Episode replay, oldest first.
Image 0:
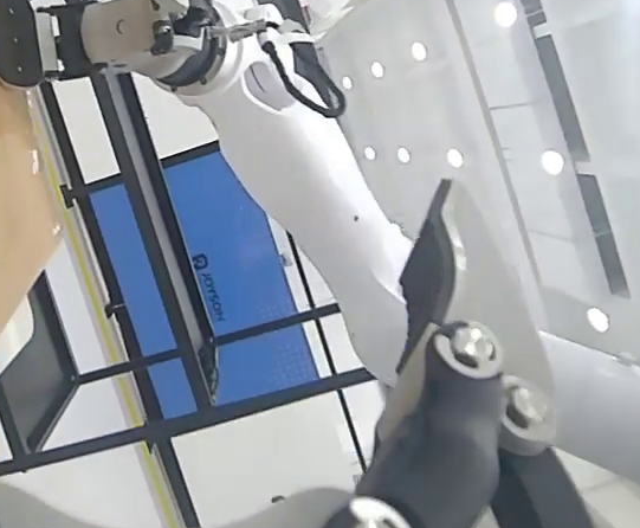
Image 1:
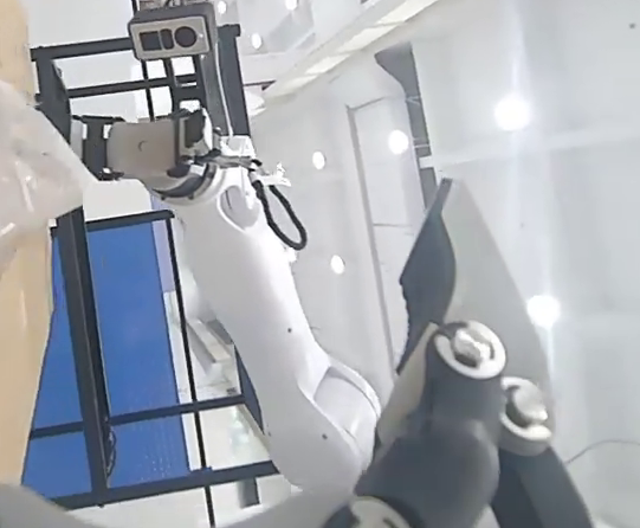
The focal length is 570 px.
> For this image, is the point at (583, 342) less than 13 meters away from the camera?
Yes
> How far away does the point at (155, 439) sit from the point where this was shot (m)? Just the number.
3.20
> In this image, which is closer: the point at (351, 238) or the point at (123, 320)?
point at (123, 320)
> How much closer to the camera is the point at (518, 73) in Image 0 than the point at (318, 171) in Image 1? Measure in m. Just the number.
0.99
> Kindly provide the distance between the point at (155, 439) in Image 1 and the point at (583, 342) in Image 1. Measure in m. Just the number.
3.74
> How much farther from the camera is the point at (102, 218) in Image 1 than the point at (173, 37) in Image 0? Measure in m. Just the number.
2.70
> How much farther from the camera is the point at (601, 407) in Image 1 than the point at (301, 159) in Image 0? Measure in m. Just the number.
4.87
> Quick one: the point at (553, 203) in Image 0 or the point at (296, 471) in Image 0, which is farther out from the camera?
point at (553, 203) in Image 0
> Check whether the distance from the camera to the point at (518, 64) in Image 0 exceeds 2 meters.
Yes
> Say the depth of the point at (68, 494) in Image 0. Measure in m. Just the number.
2.17
